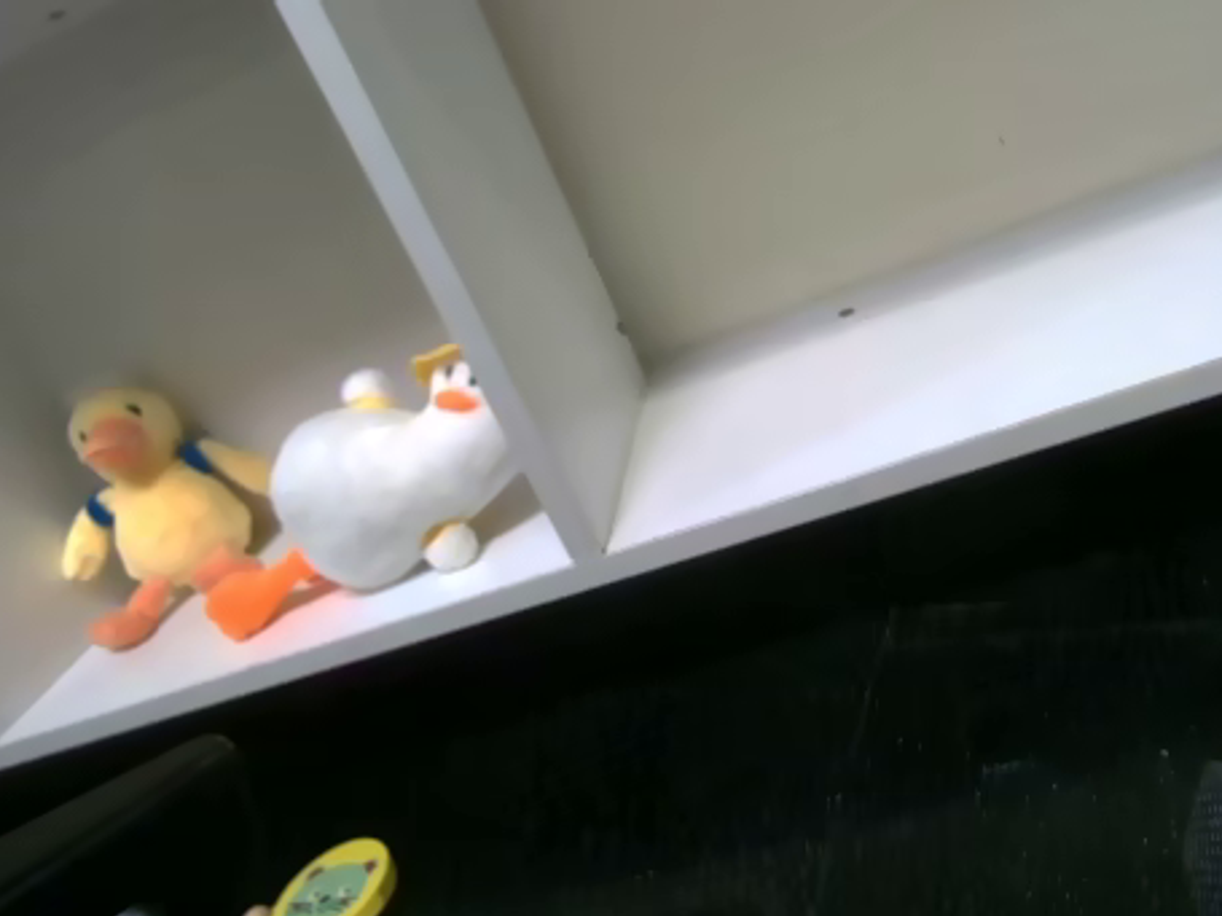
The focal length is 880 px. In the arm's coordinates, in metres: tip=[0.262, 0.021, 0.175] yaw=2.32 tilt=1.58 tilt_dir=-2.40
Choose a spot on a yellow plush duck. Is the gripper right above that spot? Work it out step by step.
Yellow plush duck: pixel (175, 519)
Spot straight below the gripper: below the image
Offset right in the image ~ -0.295 m
Offset up in the image ~ 0.310 m
Image right, in the arm's axes = (cos(yaw), sin(yaw)) = (cos(2.32), sin(2.32)) = (-0.681, 0.732)
Image up, in the arm's axes = (-sin(yaw), cos(yaw)) = (-0.732, -0.681)
Move = offset right * image right + offset up * image up = -0.295 * (-0.681, 0.732) + 0.310 * (-0.732, -0.681) = (-0.026, -0.427) m
Goal = tip + move = (0.262, 0.021) + (-0.026, -0.427) = (0.236, -0.406) m
Distance to move = sqrt((-0.026)**2 + (-0.427)**2) = 0.428 m
Lined up (within 0.02 m)? 0.428 >= 0.02, so no
